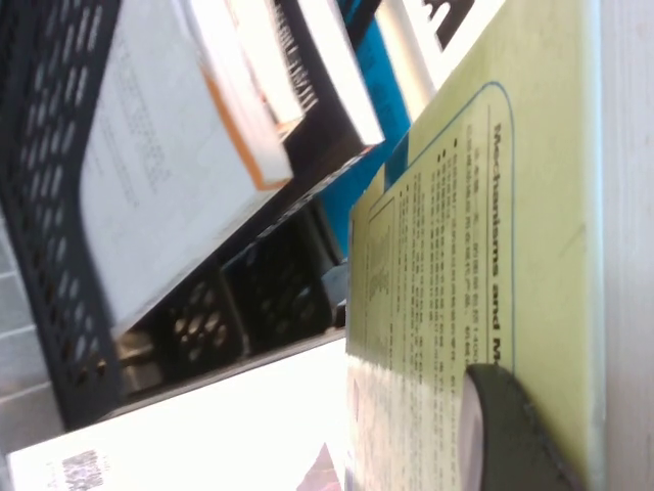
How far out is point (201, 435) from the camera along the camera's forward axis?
0.42 m

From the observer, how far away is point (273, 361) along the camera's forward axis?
1.526 feet

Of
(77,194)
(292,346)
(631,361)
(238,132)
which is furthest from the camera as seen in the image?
(292,346)

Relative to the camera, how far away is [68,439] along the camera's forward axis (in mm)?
369

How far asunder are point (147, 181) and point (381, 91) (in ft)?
0.57

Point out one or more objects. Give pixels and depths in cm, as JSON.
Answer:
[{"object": "stand", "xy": [41, 205], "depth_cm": 40.7}]

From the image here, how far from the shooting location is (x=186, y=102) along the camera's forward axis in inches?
10.00

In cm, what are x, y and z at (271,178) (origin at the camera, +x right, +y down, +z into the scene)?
(-2.0, -2.8, 23.0)

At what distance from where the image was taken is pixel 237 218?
0.25 m

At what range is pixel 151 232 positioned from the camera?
1.001 feet

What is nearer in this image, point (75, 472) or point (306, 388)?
point (75, 472)

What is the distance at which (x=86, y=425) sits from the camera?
15.40 inches

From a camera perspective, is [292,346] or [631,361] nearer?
[631,361]

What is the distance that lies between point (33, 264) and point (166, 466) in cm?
16.5

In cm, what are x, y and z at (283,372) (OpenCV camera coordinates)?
(-3.2, 9.4, 48.6)

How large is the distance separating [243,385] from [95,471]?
0.12 meters

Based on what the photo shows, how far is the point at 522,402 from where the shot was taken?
9.3 centimetres

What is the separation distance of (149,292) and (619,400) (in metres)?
0.27
